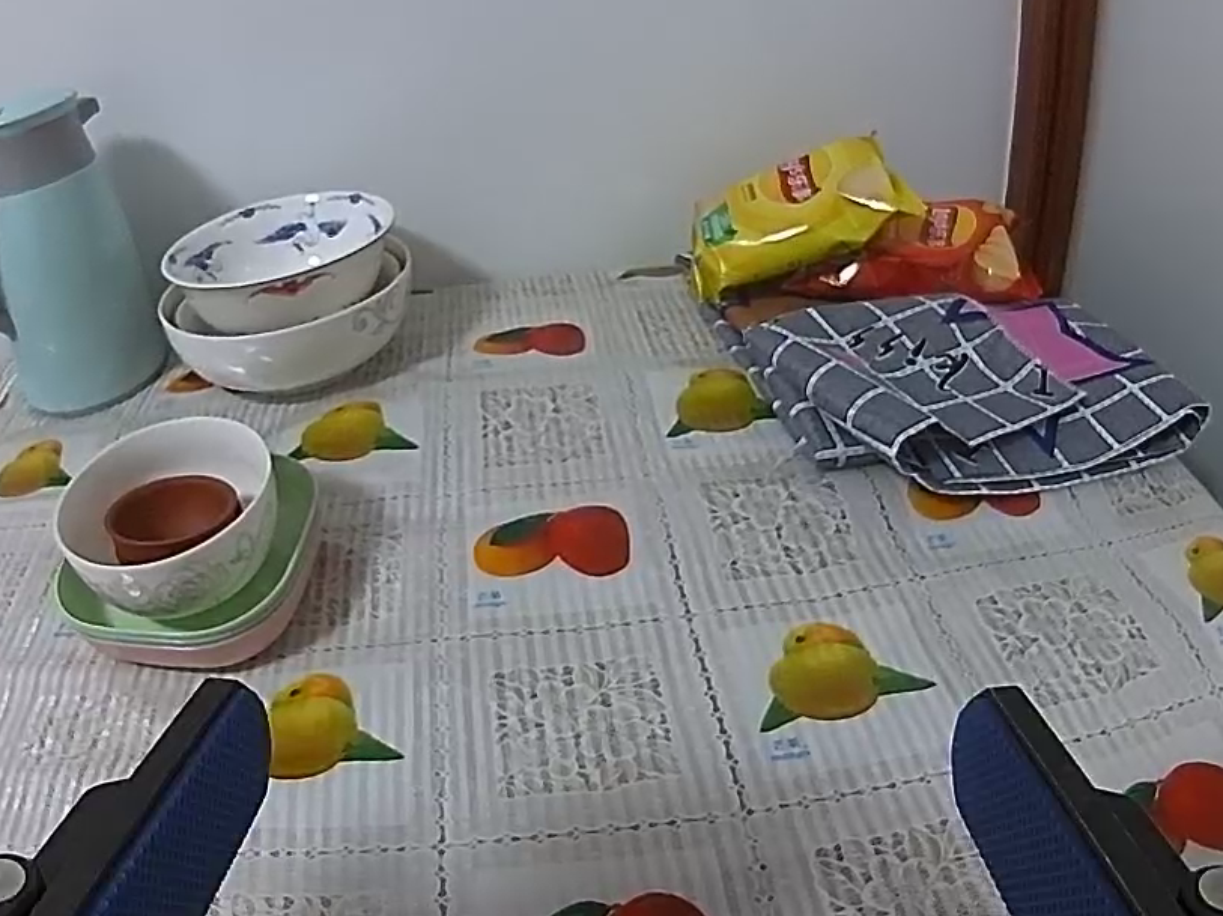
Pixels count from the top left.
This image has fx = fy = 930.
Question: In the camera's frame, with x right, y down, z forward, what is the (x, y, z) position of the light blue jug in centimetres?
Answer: [-39.9, -10.8, 59.3]

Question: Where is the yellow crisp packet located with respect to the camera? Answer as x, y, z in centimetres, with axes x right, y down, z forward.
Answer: [15.0, -17.5, 66.4]

